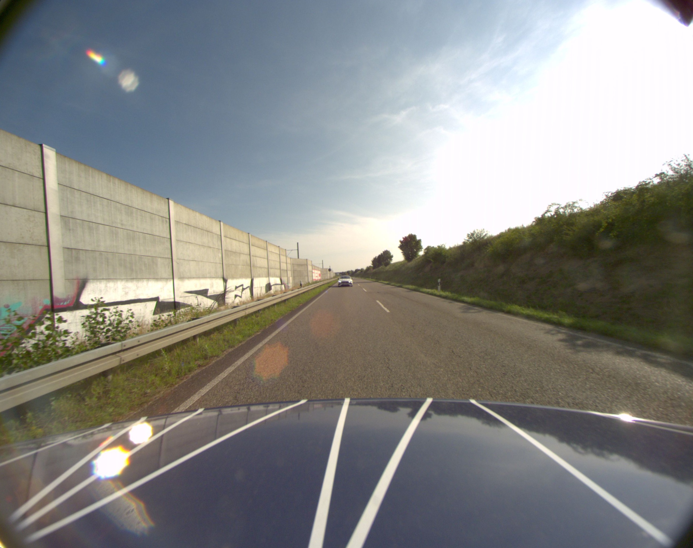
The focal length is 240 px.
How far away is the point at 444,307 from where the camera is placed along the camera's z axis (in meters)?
10.6

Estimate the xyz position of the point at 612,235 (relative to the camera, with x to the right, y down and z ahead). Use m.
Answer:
(9.85, -1.53, 9.04)

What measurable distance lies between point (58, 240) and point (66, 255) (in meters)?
0.49

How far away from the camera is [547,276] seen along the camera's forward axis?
1202cm

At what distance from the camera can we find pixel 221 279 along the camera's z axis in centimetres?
1699

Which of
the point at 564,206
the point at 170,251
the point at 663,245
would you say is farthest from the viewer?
the point at 564,206

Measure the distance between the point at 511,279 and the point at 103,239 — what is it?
63.9 ft

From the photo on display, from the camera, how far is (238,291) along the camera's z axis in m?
19.6

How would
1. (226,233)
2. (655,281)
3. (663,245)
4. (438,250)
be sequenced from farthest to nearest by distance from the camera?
(438,250) > (226,233) > (663,245) > (655,281)

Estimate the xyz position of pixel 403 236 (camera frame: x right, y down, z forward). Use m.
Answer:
(12.24, -8.88, 53.66)

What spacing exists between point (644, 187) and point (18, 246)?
20.3 metres

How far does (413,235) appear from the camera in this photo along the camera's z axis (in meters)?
52.8

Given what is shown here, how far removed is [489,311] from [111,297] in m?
14.2

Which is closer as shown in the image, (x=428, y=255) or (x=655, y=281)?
(x=655, y=281)

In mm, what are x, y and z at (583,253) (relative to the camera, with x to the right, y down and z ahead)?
(11217, -1111, 11581)

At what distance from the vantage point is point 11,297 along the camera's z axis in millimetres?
6441

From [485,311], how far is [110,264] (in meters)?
14.3

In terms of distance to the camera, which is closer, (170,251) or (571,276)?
(571,276)

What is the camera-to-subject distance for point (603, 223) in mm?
10999

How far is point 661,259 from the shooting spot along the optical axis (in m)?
8.25

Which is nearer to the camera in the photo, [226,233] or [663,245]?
[663,245]

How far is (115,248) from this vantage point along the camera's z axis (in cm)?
943

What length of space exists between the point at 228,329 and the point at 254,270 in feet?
54.9
